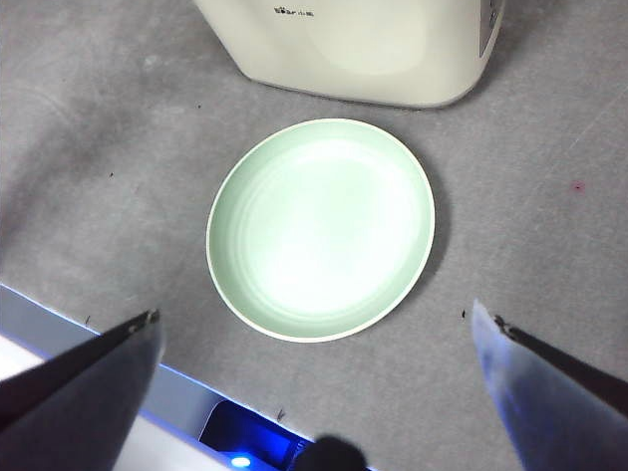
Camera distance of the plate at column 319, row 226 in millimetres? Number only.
397
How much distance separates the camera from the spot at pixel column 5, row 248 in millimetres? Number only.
504
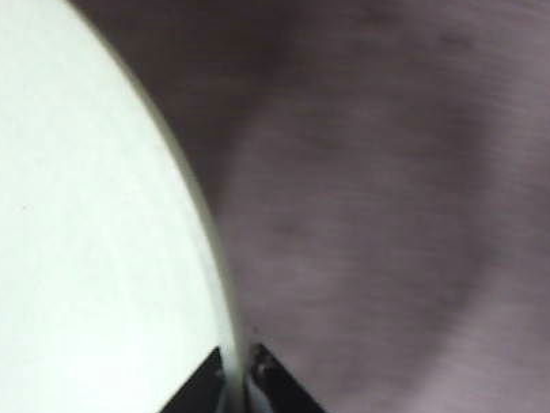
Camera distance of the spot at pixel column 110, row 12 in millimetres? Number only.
227
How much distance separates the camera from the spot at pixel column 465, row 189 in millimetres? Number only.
194
